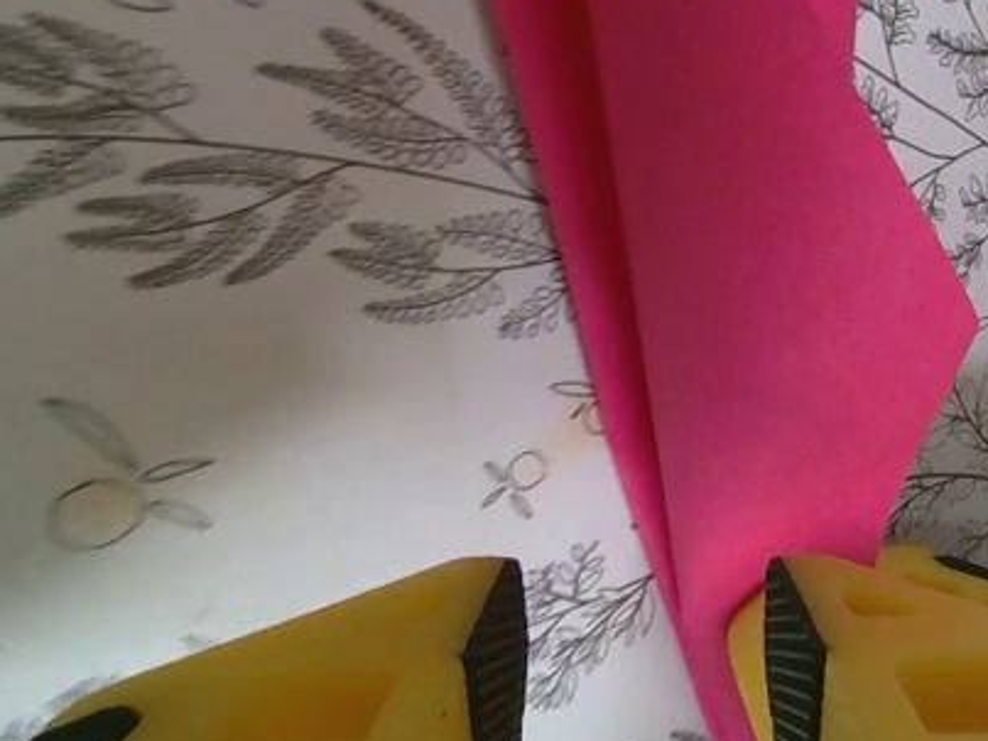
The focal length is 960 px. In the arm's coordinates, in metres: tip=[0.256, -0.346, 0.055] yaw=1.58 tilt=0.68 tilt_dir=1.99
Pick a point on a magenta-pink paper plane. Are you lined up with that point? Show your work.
Magenta-pink paper plane: at (722, 148)
Where the gripper would land if lowered vertically: (463, 464)
Error right in the image ≈ 0.022 m
Error up in the image ≈ 0.041 m
Image right, in the arm's axes = (cos(yaw), sin(yaw)) = (cos(1.58), sin(1.58)) = (-0.009, 1.000)
Image up, in the arm's axes = (-sin(yaw), cos(yaw)) = (-1.000, -0.009)
Move = error right × image right + error up × image up = 0.022 × (-0.009, 1.000) + 0.041 × (-1.000, -0.009) = (-0.041, 0.022) m
Goal = tip + move = (0.256, -0.346) + (-0.041, 0.022) = (0.215, -0.324) m
Distance to move = √((-0.041)² + 0.022²) = 0.047 m
Lined up (within 0.02 m)? 0.047 ≥ 0.02, so no
